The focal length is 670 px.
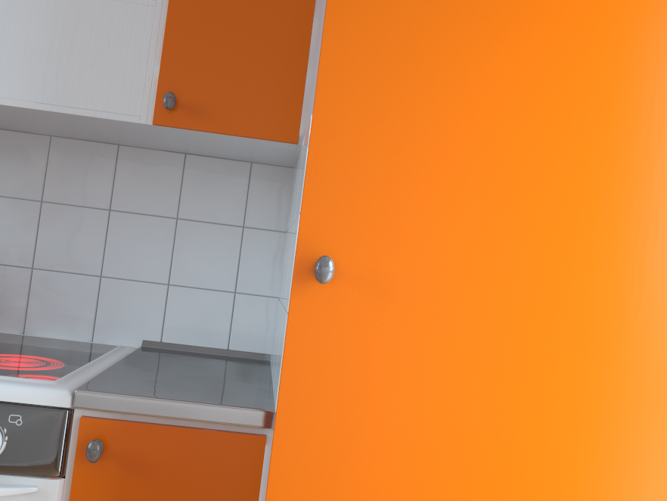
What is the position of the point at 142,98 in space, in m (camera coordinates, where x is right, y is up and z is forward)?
(-0.44, 0.35, 1.52)

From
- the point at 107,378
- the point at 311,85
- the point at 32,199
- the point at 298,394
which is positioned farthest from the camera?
the point at 32,199

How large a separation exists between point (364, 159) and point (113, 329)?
113 centimetres

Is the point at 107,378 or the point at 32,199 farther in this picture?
the point at 32,199

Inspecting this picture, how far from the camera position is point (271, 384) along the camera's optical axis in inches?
58.4

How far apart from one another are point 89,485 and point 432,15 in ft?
3.20

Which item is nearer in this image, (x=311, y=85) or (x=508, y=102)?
(x=508, y=102)

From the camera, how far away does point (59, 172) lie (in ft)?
6.02

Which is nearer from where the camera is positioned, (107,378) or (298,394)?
(298,394)

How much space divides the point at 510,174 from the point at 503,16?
23cm

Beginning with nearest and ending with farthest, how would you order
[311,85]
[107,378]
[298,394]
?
[298,394]
[107,378]
[311,85]

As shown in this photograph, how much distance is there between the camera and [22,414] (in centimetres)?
117

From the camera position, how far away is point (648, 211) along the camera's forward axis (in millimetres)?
988

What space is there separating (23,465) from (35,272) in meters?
0.78

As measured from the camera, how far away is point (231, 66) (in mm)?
1534

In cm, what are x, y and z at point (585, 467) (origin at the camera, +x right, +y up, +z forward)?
(36, -31, 97)

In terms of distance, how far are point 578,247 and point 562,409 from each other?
235mm

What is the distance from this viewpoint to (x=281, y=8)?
5.09ft

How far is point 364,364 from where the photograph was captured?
3.18ft

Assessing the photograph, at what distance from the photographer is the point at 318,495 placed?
96 cm

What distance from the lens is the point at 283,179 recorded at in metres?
1.90

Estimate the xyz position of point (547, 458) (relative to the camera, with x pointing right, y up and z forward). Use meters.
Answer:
(0.31, -0.30, 0.97)

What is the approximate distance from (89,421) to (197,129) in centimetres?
69
